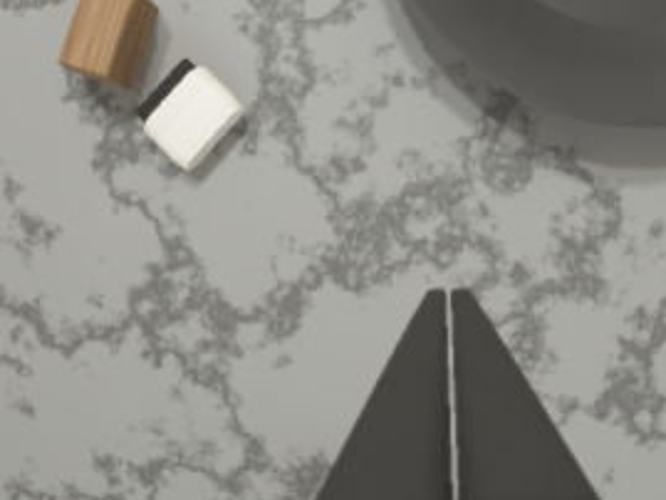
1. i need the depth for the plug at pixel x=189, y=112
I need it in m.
Approximately 0.242 metres.
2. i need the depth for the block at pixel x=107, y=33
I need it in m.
Approximately 0.231 metres.
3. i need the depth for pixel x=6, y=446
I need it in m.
Approximately 0.268 metres.
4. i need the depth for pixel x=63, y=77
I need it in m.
Approximately 0.259 metres.
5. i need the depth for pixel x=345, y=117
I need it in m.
Approximately 0.248 metres.
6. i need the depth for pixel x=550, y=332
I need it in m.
Approximately 0.244 metres.
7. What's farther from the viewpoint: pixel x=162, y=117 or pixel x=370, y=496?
Pixel x=162, y=117.
